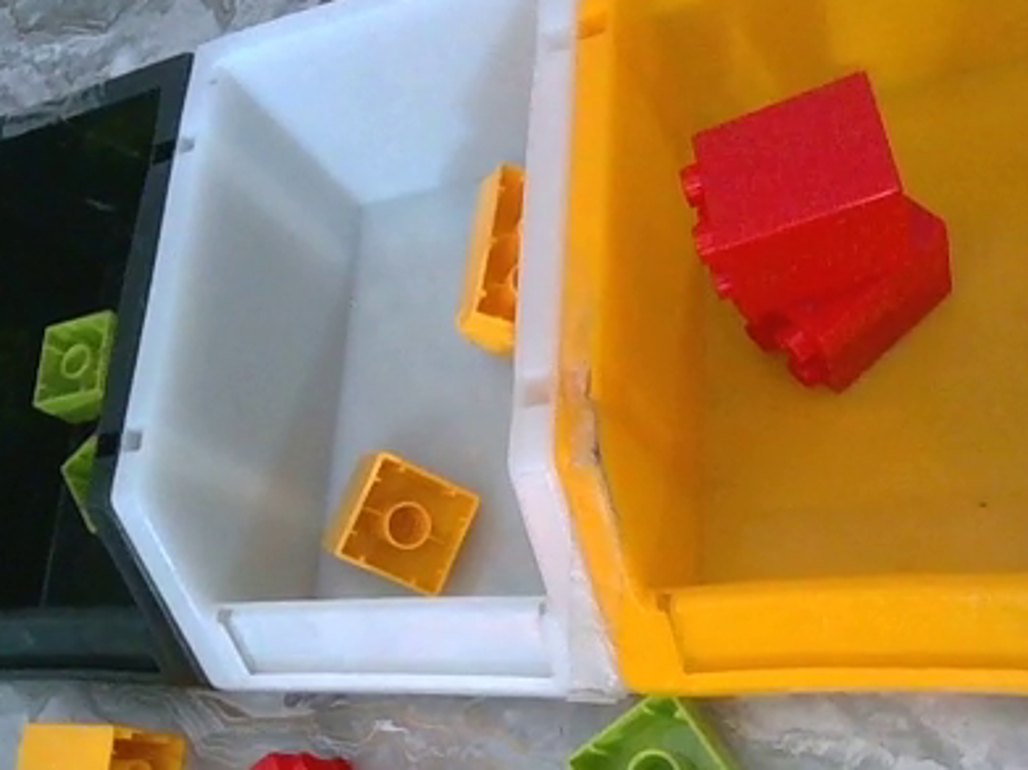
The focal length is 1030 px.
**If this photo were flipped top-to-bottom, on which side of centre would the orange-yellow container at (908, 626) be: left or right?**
right

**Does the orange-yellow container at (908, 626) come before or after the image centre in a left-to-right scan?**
after

